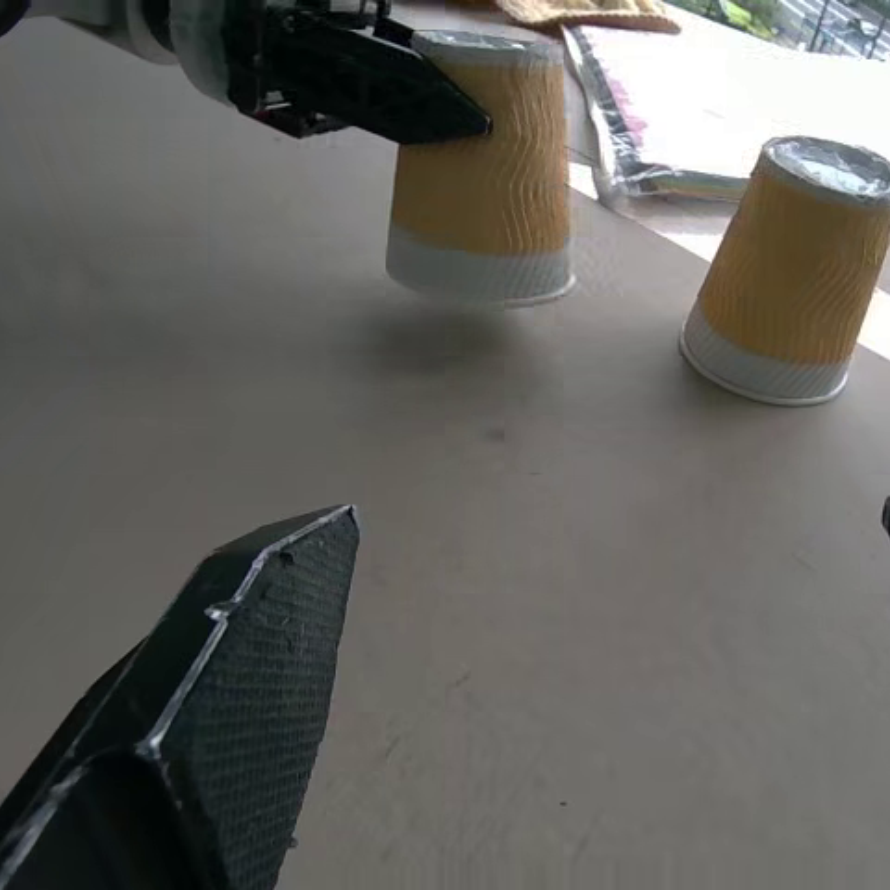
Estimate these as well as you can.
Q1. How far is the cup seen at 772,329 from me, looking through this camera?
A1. 26.7 cm

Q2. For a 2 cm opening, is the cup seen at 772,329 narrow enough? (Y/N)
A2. N

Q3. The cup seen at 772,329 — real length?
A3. 9.8 cm

